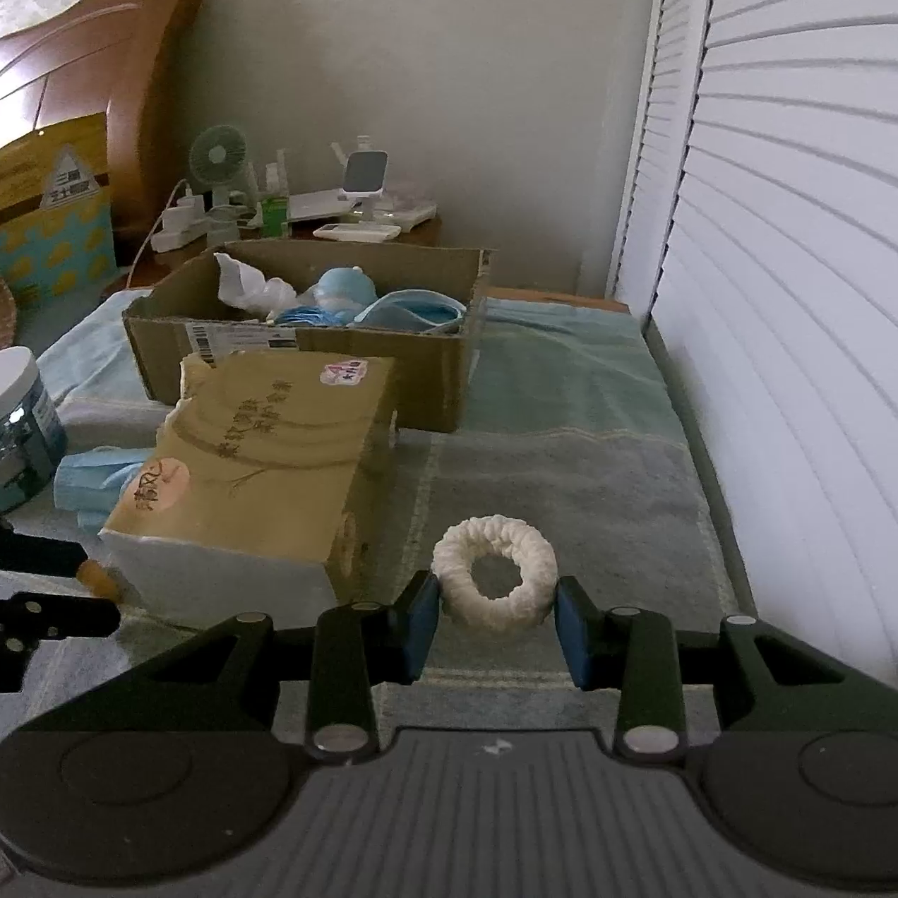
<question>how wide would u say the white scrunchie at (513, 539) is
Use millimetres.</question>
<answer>Best guess: 29 millimetres.</answer>
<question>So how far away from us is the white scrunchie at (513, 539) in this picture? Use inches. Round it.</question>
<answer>Looks like 5 inches.</answer>
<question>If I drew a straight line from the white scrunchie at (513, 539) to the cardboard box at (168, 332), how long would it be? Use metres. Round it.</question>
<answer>Somewhere around 0.26 metres.</answer>
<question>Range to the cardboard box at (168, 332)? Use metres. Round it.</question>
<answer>Looks like 0.26 metres.</answer>
